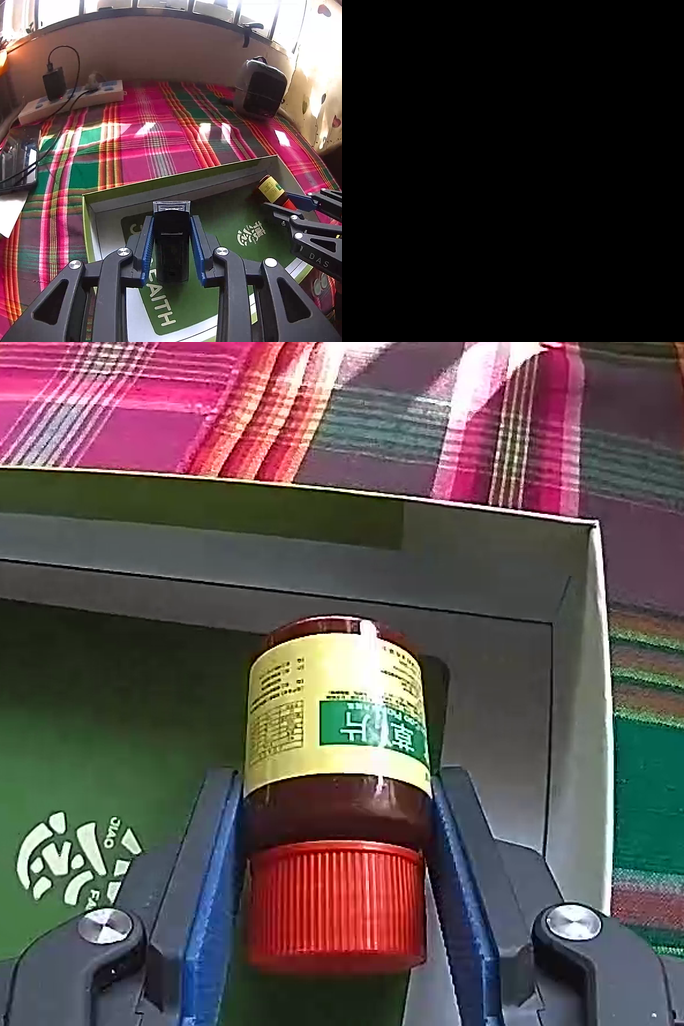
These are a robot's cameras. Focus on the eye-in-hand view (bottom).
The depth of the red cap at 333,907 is 9.8 cm.
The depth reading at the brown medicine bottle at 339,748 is 10.8 cm.
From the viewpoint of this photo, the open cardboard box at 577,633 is 13.3 cm away.
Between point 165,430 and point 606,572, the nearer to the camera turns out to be point 606,572.
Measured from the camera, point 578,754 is 12.3 cm away.
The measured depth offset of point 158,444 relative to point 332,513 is 5.6 cm.
